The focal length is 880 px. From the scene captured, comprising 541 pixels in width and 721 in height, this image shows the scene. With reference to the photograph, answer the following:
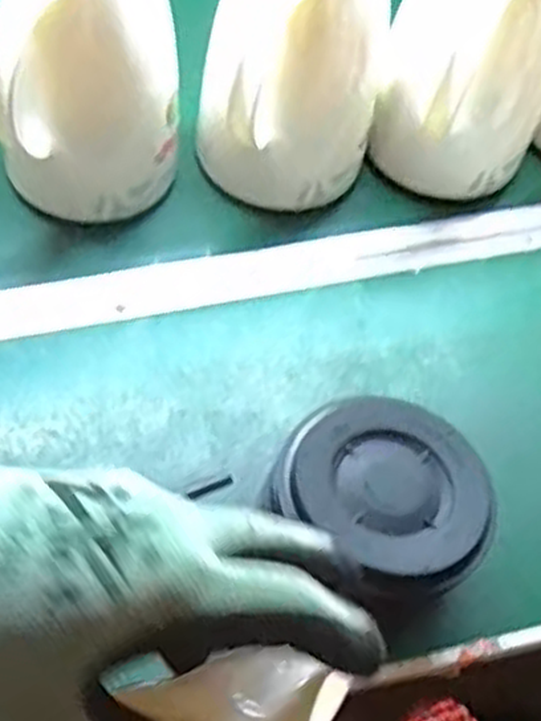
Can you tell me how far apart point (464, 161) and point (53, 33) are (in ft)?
1.21

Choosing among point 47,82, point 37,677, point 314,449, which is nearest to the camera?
point 37,677

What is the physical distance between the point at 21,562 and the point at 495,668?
0.83 m

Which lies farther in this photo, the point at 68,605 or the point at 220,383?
the point at 220,383

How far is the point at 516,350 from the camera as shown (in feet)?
2.54

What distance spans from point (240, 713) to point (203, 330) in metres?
0.48

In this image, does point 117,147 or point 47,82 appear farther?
point 117,147

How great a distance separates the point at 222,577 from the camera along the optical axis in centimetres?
24.6

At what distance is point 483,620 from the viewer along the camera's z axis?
618 mm

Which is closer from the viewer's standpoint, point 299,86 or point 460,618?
point 460,618

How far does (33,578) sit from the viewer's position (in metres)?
0.22

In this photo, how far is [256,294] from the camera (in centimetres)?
76.4

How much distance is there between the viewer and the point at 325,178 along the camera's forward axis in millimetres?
794

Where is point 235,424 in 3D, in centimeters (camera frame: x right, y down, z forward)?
(-2.8, 5.2, 68.4)

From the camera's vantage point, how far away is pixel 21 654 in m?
0.22

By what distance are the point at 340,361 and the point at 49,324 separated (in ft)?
0.78

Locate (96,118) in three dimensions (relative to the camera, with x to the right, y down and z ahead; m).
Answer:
(-0.135, -0.179, 0.704)

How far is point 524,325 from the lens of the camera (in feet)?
2.60

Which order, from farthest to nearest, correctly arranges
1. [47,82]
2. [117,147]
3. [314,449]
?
[117,147]
[47,82]
[314,449]

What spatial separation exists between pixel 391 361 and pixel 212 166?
0.721ft

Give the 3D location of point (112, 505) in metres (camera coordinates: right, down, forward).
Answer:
(-0.046, 0.043, 0.252)

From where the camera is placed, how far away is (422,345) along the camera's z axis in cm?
76.5

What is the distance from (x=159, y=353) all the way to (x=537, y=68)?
39.2 centimetres
